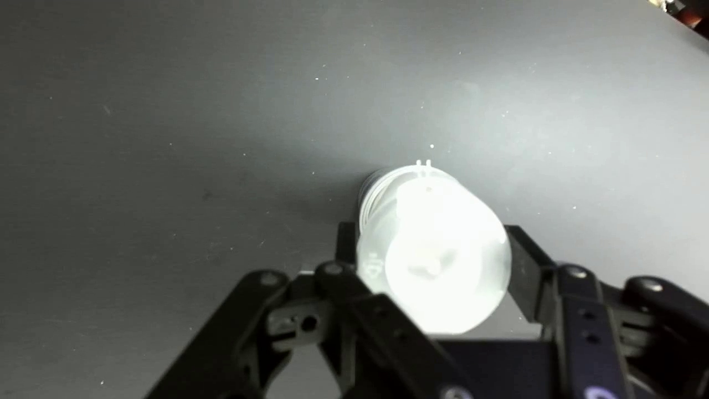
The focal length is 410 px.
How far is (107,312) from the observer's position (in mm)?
390

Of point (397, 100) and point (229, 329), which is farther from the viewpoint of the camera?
point (397, 100)

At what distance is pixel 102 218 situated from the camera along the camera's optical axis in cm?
38.1

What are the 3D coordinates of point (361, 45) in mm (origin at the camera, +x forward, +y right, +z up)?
(368, 4, 142)

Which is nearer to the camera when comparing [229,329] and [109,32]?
[229,329]

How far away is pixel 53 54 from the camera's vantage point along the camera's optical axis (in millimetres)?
368

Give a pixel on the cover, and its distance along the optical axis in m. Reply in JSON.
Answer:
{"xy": [437, 250], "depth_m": 0.162}

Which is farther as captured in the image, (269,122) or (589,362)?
(269,122)

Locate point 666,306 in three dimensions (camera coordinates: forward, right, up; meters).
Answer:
(0.107, 0.081, -0.027)

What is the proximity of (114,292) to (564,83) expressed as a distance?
46.2 cm

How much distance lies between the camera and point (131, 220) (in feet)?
1.252

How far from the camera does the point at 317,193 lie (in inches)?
14.93

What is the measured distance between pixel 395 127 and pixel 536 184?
14.2 cm

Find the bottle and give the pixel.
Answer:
(370, 196)

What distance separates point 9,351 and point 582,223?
0.561 m

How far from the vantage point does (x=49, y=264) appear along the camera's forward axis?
385 millimetres

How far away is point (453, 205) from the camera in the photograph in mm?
162

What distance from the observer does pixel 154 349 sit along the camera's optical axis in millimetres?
393

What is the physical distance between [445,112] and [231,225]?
0.224 metres
